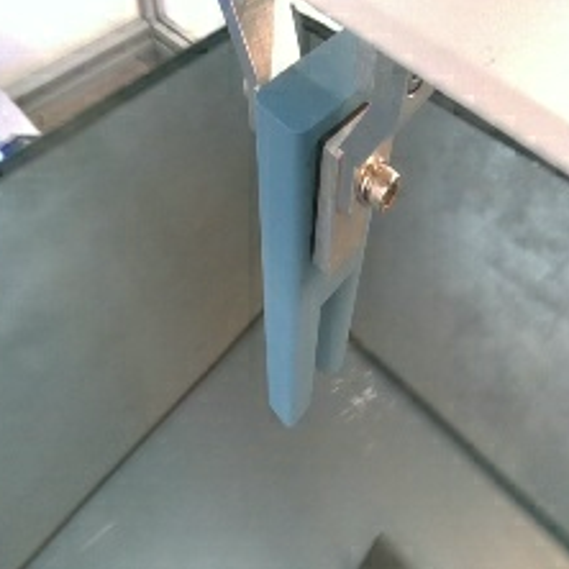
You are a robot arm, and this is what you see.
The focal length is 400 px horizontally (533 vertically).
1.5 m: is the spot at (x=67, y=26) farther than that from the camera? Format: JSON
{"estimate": false}
